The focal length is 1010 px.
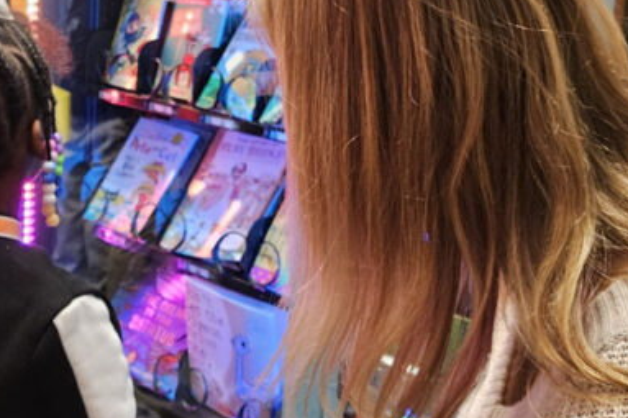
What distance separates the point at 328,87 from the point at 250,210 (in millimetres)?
1273

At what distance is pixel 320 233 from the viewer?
0.95 meters

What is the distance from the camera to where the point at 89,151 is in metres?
2.56

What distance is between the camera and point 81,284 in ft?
4.61

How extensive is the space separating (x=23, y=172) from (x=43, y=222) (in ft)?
3.57

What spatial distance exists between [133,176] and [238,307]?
0.46 metres

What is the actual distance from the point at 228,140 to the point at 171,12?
0.33 meters

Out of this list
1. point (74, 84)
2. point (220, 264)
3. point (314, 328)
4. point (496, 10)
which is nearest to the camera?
point (496, 10)

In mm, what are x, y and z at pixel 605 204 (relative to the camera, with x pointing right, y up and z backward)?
(242, 5, -876)

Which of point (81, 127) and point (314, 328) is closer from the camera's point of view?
point (314, 328)

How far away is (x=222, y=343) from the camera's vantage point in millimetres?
2247

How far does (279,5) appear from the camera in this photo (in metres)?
0.91

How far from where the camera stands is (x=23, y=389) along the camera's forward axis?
4.42 ft

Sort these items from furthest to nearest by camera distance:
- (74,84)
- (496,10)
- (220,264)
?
(74,84) → (220,264) → (496,10)

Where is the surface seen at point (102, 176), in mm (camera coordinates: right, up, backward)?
(-539, 82, -2537)

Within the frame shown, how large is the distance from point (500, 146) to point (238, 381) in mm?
1482

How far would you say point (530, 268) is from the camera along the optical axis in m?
0.85

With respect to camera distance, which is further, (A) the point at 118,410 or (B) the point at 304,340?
(A) the point at 118,410

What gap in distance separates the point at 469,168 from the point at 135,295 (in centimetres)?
182

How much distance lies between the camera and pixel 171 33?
7.46 ft

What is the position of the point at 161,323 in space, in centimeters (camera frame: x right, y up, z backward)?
(-37, -28, -246)

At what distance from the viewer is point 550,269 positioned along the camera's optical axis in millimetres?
829
